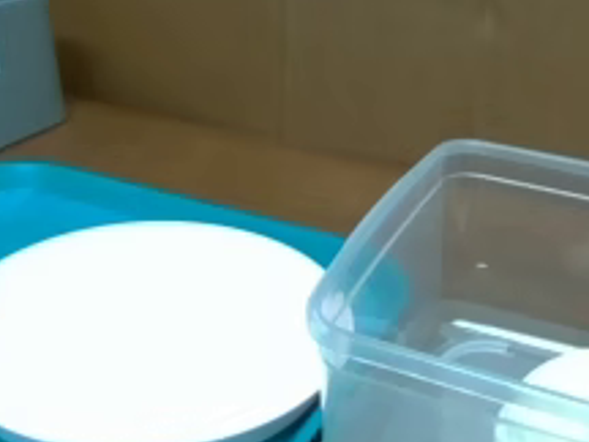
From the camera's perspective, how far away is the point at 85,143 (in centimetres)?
67.8

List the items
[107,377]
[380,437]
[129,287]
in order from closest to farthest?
[380,437] < [107,377] < [129,287]

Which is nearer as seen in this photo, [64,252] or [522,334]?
[522,334]

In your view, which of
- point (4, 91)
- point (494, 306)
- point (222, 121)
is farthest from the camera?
point (222, 121)

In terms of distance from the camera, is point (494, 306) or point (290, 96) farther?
point (290, 96)

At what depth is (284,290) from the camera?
46.2 cm

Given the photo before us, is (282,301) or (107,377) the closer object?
(107,377)

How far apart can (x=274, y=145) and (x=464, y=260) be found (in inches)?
11.27

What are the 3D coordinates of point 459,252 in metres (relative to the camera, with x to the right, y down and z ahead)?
(0.081, 0.015, 0.425)

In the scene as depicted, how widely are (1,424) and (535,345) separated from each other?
24.2 centimetres

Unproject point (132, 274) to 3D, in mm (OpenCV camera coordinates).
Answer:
(-84, 28, 479)

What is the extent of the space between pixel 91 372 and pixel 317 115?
321 millimetres

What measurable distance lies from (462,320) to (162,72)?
382 mm

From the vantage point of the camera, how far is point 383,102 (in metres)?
0.649

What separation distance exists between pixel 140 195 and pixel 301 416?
23.3cm

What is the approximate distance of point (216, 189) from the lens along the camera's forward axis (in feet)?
2.013

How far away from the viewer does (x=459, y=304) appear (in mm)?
442

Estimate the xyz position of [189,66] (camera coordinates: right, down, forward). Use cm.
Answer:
(-8.1, -12.2, 71.2)

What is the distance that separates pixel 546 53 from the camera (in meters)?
0.580

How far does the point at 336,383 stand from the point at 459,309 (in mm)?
154

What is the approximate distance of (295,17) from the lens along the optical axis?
2.134ft

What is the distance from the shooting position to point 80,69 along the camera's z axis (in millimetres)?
763

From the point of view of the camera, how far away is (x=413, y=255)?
382 millimetres
